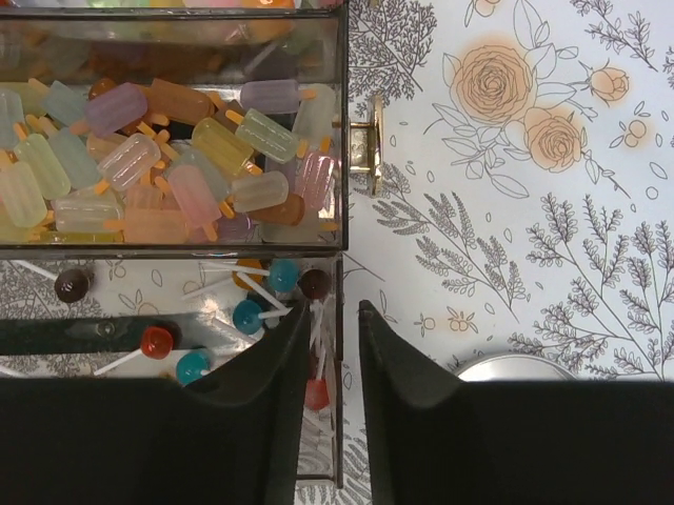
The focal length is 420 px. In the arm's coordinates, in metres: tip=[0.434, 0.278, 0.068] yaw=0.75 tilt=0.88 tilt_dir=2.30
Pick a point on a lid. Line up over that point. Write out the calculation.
Lid: at (503, 367)
Spot straight below the gripper: (332, 300)
Gap right in the image: about 0.085 m
Gap up in the image: about -0.035 m
Image right, in the arm's axes = (cos(yaw), sin(yaw)) = (cos(0.75), sin(0.75)) = (0.732, 0.682)
Image up, in the arm's axes = (-sin(yaw), cos(yaw)) = (-0.682, 0.732)
Move = gap right * image right + gap up * image up = 0.085 * (0.732, 0.682) + (-0.035) * (-0.682, 0.732) = (0.086, 0.032) m
Goal = tip + move = (0.434, 0.278) + (0.086, 0.032) = (0.520, 0.310) m
Length of the move = sqrt(0.086^2 + 0.032^2) = 0.092 m
Lined up before moving (within 0.02 m)? 0.092 >= 0.02, so no
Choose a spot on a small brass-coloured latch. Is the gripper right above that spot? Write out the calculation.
Small brass-coloured latch: at (365, 136)
Spot straight below the gripper: (332, 300)
Gap right in the image: about 0.016 m
Gap up in the image: about 0.077 m
Image right, in the arm's axes = (cos(yaw), sin(yaw)) = (cos(0.75), sin(0.75)) = (0.732, 0.682)
Image up, in the arm's axes = (-sin(yaw), cos(yaw)) = (-0.682, 0.732)
Move = gap right * image right + gap up * image up = 0.016 * (0.732, 0.682) + 0.077 * (-0.682, 0.732) = (-0.041, 0.067) m
Goal = tip + move = (0.434, 0.278) + (-0.041, 0.067) = (0.393, 0.345) m
Length of the move = sqrt((-0.041)^2 + 0.067^2) = 0.079 m
Lined up (within 0.02 m)? 0.079 >= 0.02, so no
